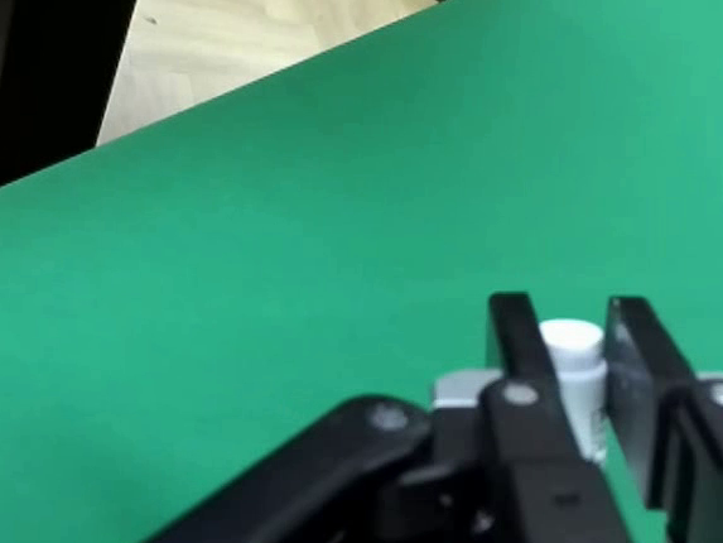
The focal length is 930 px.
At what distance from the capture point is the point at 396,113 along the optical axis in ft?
1.331

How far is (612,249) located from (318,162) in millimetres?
138

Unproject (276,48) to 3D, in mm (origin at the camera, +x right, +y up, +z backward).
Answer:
(-154, 411, -1705)

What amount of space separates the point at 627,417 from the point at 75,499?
157 mm

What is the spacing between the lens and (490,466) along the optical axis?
0.355 ft

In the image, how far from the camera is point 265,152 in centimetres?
35.8

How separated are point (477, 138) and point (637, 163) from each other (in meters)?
0.095

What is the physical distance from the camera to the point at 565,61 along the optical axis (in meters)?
0.493

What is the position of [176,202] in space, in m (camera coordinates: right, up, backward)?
(-0.064, 0.024, -0.324)

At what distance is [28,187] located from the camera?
0.999ft

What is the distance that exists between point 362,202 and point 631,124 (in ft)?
0.625

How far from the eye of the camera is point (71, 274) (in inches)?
11.45

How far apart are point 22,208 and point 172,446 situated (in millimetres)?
92

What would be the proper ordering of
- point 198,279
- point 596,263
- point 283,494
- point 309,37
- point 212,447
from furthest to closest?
point 309,37 → point 596,263 → point 198,279 → point 212,447 → point 283,494

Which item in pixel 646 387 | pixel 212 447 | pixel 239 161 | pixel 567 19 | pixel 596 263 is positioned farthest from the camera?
pixel 567 19

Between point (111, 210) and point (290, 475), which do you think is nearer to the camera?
point (290, 475)

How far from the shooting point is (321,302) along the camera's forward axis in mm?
322

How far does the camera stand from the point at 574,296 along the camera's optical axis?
37.6cm

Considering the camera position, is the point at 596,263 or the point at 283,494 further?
the point at 596,263

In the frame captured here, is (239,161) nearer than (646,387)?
No

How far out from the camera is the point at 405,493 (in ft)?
0.388

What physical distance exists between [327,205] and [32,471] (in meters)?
0.149

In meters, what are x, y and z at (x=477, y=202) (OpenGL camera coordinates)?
(0.049, 0.029, -0.389)
